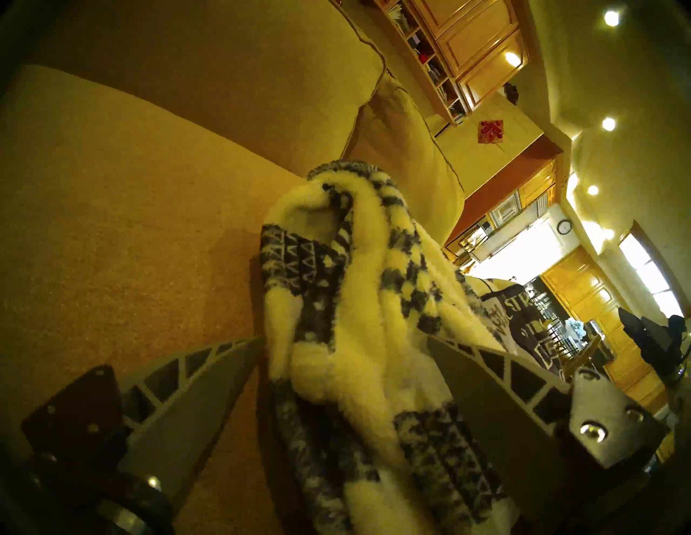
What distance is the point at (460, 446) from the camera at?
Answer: 9.8 centimetres
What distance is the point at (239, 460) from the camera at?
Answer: 8.7 centimetres
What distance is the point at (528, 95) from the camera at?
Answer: 257.3 centimetres
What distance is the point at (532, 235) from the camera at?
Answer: 462.8 centimetres
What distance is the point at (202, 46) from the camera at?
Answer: 23.6 centimetres
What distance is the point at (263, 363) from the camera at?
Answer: 12.1 centimetres
